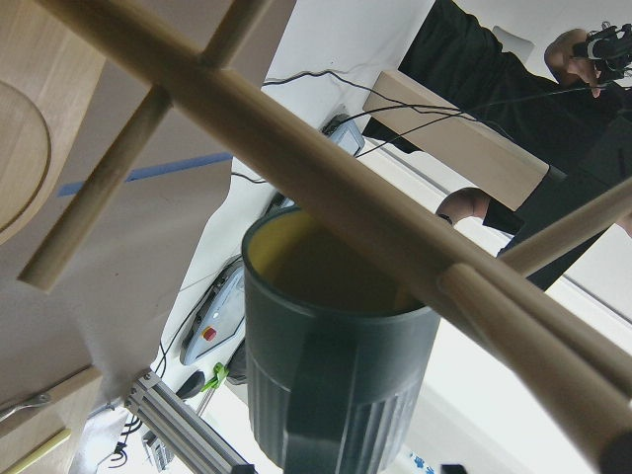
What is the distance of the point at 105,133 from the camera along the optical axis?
0.313 m

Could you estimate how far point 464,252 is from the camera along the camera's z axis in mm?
135

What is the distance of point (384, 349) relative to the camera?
14.4 centimetres

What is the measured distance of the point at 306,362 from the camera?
0.139 m

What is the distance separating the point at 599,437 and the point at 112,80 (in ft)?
1.004

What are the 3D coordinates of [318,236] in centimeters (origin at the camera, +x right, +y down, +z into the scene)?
(0.1, -0.1, 17.2)

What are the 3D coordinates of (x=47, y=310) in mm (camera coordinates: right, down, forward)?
(-227, 60, 387)

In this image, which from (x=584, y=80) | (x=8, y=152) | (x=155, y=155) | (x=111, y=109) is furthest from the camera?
(x=584, y=80)

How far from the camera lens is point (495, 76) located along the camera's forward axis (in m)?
1.219

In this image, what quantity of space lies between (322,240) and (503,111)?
3.895 ft

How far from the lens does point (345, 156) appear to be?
0.492 feet

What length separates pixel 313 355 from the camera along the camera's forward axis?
14.1 centimetres

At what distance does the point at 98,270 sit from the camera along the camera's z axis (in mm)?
409

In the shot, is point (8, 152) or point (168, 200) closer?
point (8, 152)

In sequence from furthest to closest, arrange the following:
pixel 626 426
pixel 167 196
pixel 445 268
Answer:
pixel 167 196 → pixel 445 268 → pixel 626 426

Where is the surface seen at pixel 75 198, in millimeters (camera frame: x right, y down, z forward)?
(-75, -13, 143)

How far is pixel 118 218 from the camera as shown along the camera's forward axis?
385mm

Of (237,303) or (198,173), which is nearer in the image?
(198,173)

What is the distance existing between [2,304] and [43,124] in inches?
6.16

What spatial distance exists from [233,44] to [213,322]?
91.4 cm

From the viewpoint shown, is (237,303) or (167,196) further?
(237,303)

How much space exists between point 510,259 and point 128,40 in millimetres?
148

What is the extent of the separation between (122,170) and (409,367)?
0.380 feet
